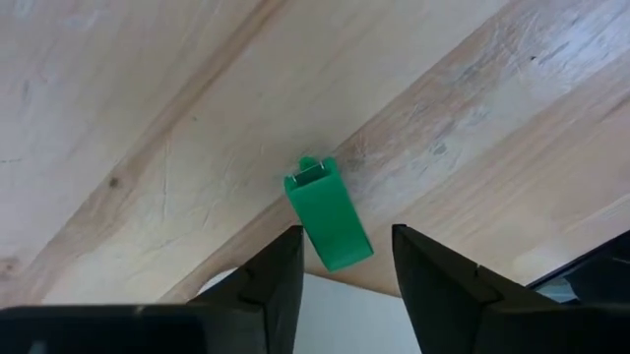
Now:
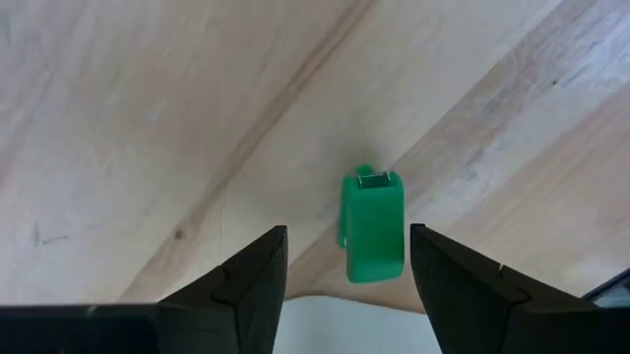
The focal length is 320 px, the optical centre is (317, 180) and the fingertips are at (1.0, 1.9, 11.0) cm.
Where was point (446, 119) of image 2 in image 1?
[421, 82]
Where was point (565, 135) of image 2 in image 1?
[537, 116]
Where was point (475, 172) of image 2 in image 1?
[444, 146]
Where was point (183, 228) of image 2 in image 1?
[119, 176]
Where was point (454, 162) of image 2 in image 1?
[424, 132]
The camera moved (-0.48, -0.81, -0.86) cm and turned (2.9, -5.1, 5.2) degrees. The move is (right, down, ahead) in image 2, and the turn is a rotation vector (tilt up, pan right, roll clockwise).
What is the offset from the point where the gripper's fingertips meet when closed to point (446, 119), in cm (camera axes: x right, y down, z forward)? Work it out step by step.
Match in image 1: (421, 82)
Lens distortion: small
With the camera's turn undone = (421, 82) rotated by (-2.9, 5.1, -5.2) degrees = (443, 86)
Disparity in y = 86 − 119 = -33 px
Pixels from centre = 86 − 180 = -94 px
Depth = (focal length × move down − pixels from centre × move ahead) / disparity = (320 × (-0.81) − (-94) × (-0.86)) / (-33) = (-259.2 − 80.84) / (-33) = -340.04 / (-33) = 10.3 cm
Right of the camera = (x − centre x) × depth / focal length = (446 − 317) × 10.3 / 320 = 4.2 cm
Down from the camera = (y − centre y) × depth / focal length = (119 − 180) × 10.3 / 320 = -2.0 cm
From the fingertips = (right, down, depth) − fingertips = (4.2, -2.0, 10.3) − (1.0, 1.9, 11.0) = (3.2, -3.9, -0.7) cm
Between the fingers? no
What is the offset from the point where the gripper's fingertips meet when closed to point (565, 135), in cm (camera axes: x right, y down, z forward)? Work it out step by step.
Match in image 1: (537, 116)
Lens distortion: small
With the camera's turn undone = (537, 116) rotated by (-2.9, 5.1, -5.2) degrees = (572, 107)
Disparity in y = 107 − 135 = -28 px
Pixels from centre = 107 − 180 = -73 px
Depth = (focal length × move down − pixels from centre × move ahead) / disparity = (320 × (-0.81) − (-73) × (-0.86)) / (-28) = (-259.2 − 62.78) / (-28) = -321.98 / (-28) = 11.5 cm
Right of the camera = (x − centre x) × depth / focal length = (565 − 317) × 11.5 / 320 = 8.9 cm
Down from the camera = (y − centre y) × depth / focal length = (135 − 180) × 11.5 / 320 = -1.6 cm
From the fingertips = (right, down, depth) − fingertips = (8.9, -1.6, 11.5) − (1.0, 1.9, 11.0) = (7.9, -3.5, 0.5) cm
Between the fingers? no
